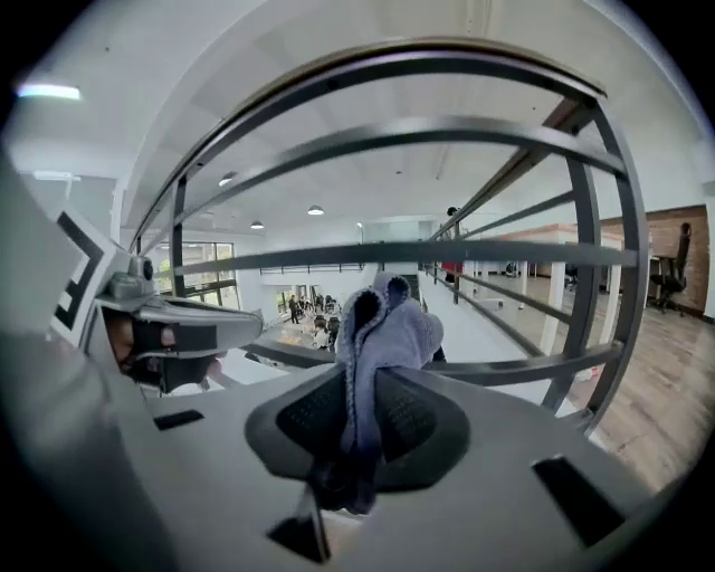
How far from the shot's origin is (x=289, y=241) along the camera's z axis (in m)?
7.885

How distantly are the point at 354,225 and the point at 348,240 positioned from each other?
2.470 feet

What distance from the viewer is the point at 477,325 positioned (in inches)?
44.60

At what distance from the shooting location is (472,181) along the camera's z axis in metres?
4.989

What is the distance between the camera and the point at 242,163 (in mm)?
3700

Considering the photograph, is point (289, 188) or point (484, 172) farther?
point (289, 188)

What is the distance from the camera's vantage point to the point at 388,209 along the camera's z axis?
6.126 meters

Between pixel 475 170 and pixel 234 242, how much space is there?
10419 millimetres

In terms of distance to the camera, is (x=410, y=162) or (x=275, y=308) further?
(x=275, y=308)

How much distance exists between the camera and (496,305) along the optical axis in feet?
5.974

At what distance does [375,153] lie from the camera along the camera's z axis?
13.899 ft

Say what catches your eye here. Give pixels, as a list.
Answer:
- handrail [448, 56]
- cloth [385, 333]

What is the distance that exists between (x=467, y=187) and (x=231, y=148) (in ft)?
25.061

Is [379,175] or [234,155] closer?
[234,155]

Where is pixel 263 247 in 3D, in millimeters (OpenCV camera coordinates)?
(-5237, -1913, 8515)

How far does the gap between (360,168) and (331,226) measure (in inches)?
114.75

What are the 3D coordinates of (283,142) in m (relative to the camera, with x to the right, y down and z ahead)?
(-1.885, -3.526, 3.331)

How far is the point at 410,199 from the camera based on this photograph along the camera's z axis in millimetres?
5879
